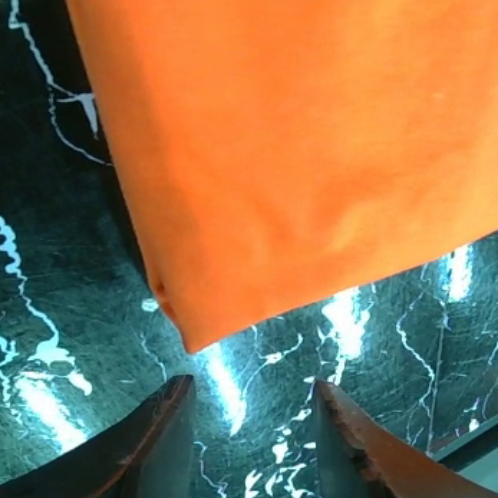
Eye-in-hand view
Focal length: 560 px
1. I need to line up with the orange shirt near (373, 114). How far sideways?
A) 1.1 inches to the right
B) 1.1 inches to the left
A
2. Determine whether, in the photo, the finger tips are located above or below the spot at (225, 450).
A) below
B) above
B
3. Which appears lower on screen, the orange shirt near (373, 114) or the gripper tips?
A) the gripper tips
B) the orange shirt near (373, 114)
A
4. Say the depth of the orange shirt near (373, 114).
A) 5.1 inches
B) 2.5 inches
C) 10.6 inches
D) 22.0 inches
A
